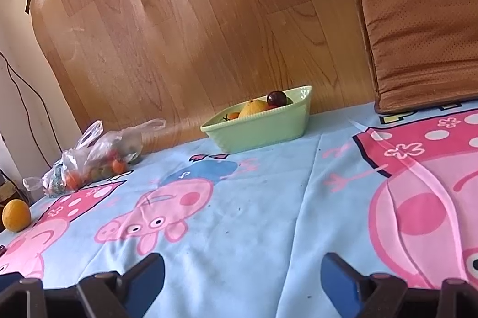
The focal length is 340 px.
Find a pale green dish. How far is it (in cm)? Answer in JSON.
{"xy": [286, 123], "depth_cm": 46.2}
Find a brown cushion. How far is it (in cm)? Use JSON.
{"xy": [451, 28], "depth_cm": 44.3}
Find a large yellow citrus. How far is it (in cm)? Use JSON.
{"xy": [16, 214], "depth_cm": 53.7}
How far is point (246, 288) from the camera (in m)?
0.23
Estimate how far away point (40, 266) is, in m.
0.38
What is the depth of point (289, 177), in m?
0.36
